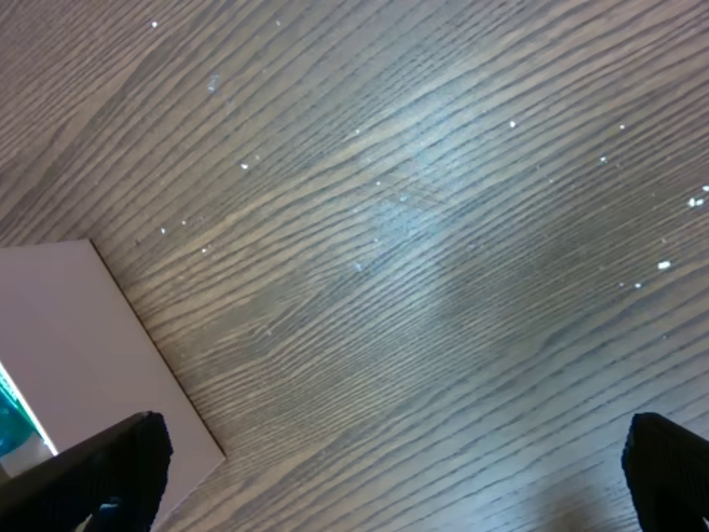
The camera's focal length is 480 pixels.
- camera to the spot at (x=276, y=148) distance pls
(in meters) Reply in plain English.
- It's 0.31 m away.
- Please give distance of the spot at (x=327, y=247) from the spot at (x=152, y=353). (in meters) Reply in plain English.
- Looks like 0.15 m.
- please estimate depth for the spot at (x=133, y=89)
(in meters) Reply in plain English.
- The camera is 0.33 m from the spot at (x=133, y=89).
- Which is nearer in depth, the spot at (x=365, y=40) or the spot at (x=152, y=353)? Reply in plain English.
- Closer: the spot at (x=365, y=40)
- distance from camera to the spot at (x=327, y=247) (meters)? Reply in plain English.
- Close to 0.31 m.
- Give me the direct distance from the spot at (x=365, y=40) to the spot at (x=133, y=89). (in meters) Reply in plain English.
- Close to 0.16 m.
